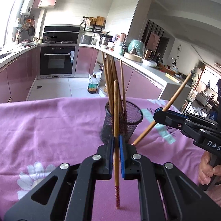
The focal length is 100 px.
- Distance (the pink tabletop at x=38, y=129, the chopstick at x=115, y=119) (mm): 224
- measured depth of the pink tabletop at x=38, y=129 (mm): 227
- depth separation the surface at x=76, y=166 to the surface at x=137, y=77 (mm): 860
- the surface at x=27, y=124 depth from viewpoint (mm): 220
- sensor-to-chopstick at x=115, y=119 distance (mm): 131
